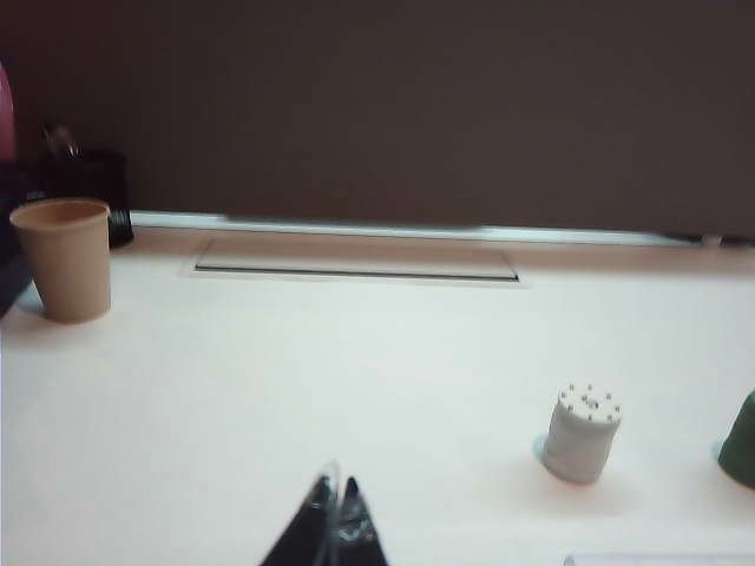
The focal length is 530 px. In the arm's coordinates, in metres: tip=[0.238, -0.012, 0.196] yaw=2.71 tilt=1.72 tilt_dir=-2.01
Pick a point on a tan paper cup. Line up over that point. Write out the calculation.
Tan paper cup: at (66, 258)
Going straight down, the gripper lands: below the picture
Gap right in the picture ≈ -0.260 m
Gap up in the picture ≈ 0.354 m
Picture right, in the arm's axes = (cos(yaw), sin(yaw)) = (cos(2.71), sin(2.71)) = (-0.908, 0.418)
Picture up, in the arm's axes = (-sin(yaw), cos(yaw)) = (-0.418, -0.908)
Move = gap right × picture right + gap up × picture up = -0.260 × (-0.908, 0.418) + 0.354 × (-0.418, -0.908) = (0.088, -0.430) m
Target = tip + move = (0.238, -0.012) + (0.088, -0.430) = (0.326, -0.442) m
Distance to move = √(0.088² + (-0.430)²) = 0.439 m
Already lined up (within 0.02 m)? 0.439 ≥ 0.02, so no
